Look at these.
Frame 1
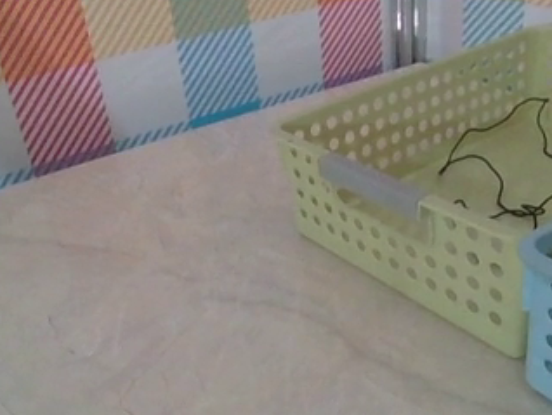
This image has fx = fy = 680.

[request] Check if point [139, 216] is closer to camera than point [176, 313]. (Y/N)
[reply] N
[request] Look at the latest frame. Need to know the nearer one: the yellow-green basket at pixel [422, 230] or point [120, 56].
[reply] the yellow-green basket at pixel [422, 230]
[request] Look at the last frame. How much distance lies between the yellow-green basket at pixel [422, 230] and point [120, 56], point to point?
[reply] approximately 43.6 cm
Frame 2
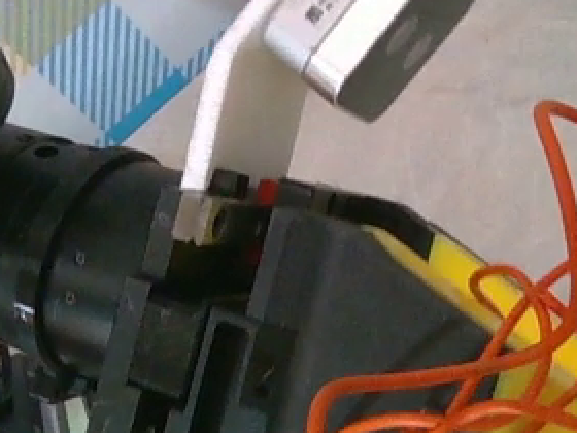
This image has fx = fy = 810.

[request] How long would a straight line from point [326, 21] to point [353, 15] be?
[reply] approximately 0.6 cm
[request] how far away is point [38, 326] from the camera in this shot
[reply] approximately 18.7 cm
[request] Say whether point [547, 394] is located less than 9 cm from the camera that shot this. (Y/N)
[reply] N
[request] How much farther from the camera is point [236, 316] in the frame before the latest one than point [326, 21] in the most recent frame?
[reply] 24.5 cm
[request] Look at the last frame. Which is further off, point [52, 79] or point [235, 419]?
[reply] point [52, 79]
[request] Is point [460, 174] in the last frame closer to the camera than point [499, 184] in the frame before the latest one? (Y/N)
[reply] Y
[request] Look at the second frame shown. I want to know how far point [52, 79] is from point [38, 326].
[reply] approximately 53.4 cm
